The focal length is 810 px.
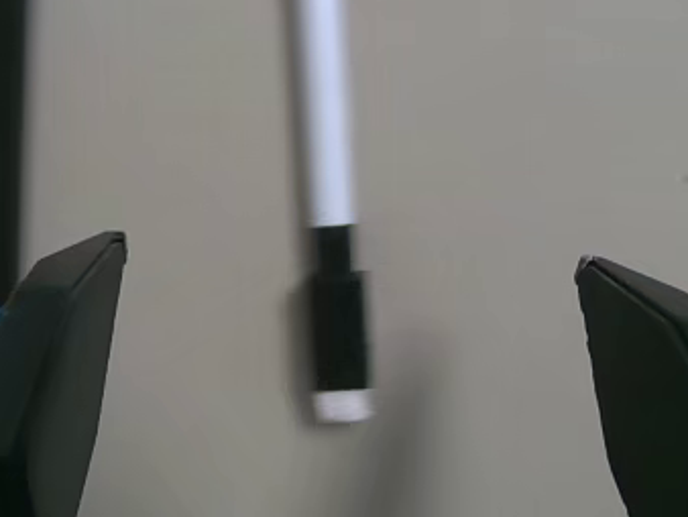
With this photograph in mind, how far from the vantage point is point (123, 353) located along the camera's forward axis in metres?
0.200

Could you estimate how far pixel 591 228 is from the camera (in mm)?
186

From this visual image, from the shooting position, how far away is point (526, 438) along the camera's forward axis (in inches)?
7.56

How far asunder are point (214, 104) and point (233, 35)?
1.7 centimetres

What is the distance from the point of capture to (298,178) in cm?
19.1

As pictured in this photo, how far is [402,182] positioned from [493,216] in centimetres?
2.2

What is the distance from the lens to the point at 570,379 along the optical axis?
0.190 meters

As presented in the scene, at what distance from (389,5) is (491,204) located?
2.04 inches

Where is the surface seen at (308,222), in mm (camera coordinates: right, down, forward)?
(-9, -9, 192)

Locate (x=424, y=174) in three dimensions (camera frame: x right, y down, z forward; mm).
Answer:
(18, -20, 189)

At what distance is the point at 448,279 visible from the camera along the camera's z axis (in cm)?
19.0

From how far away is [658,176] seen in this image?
18.3cm

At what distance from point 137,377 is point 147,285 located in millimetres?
24

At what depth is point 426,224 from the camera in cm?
19.0

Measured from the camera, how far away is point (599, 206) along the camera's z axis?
0.608 feet

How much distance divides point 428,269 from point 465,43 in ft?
0.173

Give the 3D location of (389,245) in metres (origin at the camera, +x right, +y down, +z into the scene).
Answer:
(0.010, -0.003, 0.191)

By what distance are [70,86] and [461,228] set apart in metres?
0.102
